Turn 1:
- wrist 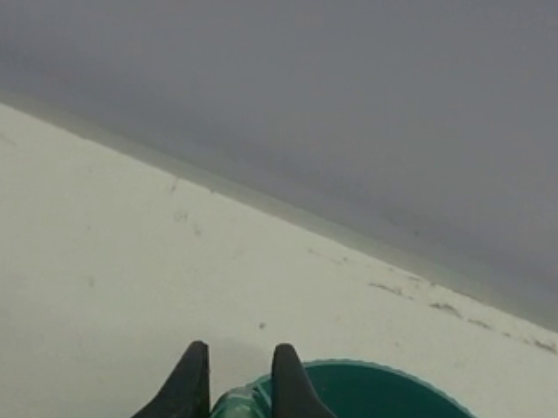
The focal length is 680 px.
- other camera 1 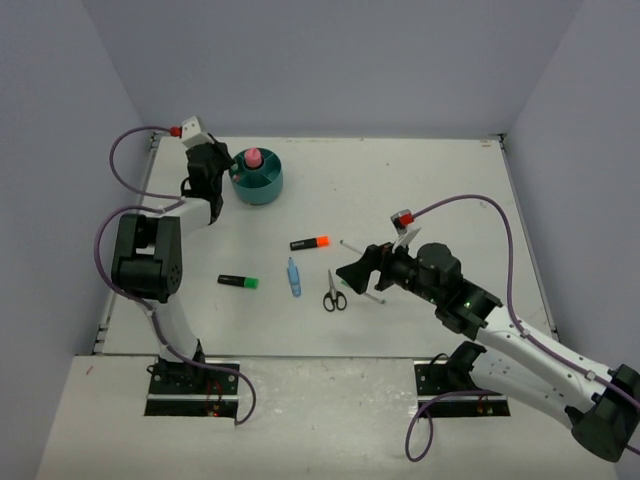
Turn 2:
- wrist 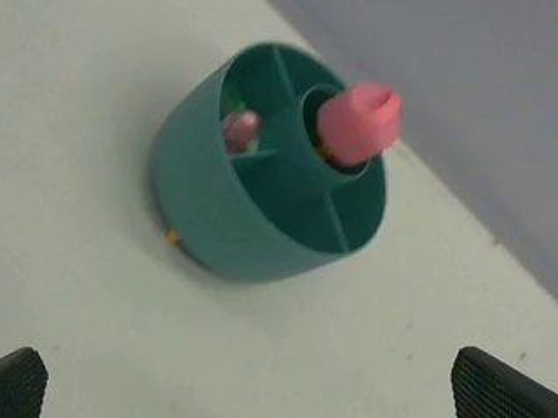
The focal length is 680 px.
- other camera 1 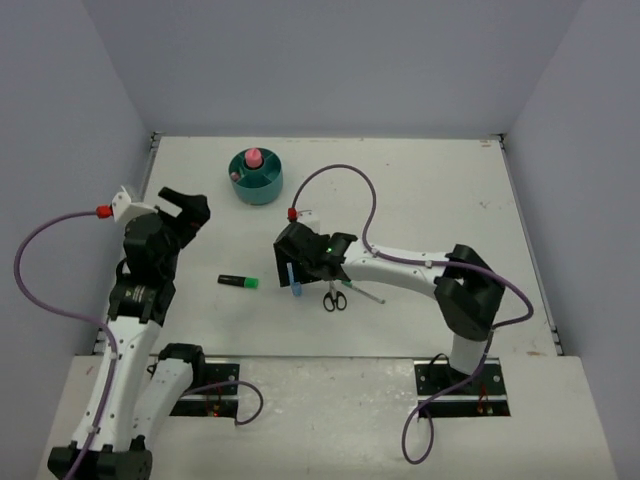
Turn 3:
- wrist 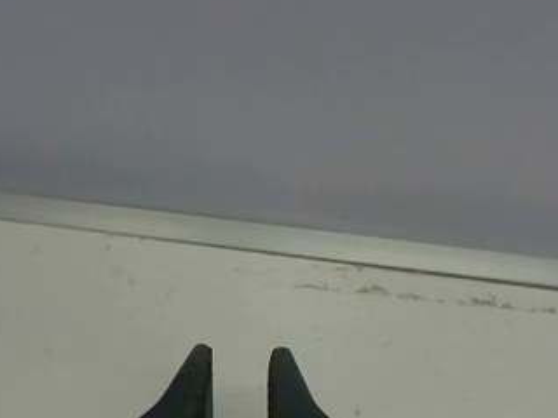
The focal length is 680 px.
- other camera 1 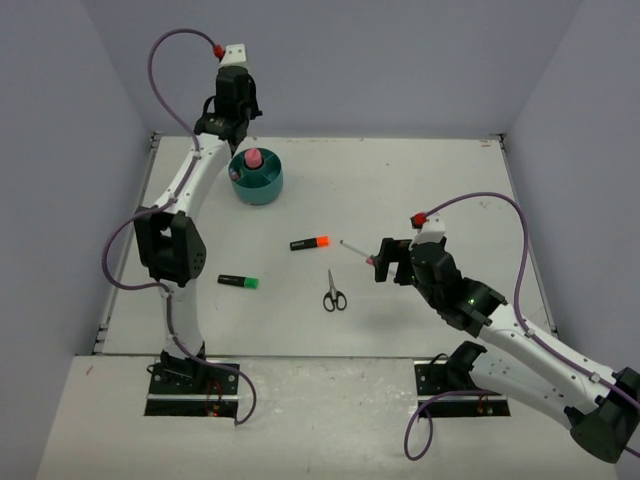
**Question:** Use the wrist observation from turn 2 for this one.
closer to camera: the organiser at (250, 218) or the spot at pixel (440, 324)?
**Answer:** the organiser at (250, 218)

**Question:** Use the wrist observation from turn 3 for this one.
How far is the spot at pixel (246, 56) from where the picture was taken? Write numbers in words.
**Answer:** three hundred thirty-one millimetres

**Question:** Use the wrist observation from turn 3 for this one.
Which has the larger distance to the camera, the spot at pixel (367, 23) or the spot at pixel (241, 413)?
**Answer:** the spot at pixel (241, 413)

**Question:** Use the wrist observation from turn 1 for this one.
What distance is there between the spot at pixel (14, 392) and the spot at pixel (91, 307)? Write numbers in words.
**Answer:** fifty-four millimetres

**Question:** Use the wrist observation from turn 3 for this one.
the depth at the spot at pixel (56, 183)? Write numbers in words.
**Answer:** four hundred sixty-eight millimetres

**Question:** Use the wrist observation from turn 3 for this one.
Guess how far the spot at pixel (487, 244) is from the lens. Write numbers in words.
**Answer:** four hundred seventy-three millimetres

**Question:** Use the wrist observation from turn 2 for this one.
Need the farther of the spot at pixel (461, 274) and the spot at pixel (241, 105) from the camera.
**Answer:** the spot at pixel (461, 274)

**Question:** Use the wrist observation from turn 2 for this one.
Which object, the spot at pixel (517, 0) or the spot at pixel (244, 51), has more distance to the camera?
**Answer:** the spot at pixel (517, 0)

